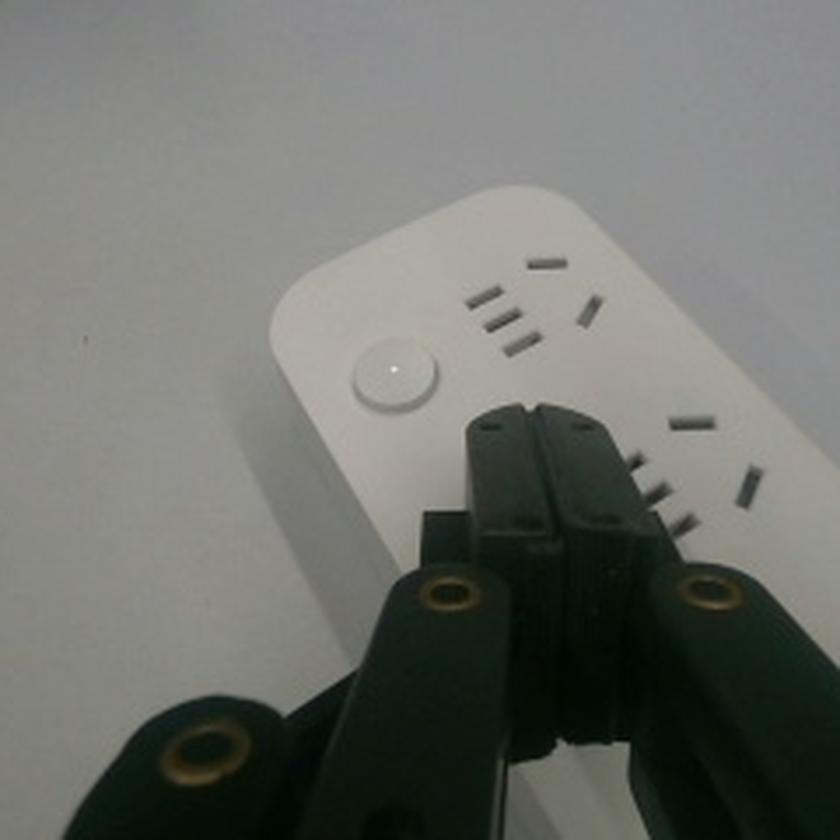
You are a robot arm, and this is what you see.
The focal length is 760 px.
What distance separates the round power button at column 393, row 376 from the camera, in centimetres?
13.5 centimetres

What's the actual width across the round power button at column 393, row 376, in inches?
0.6 inches

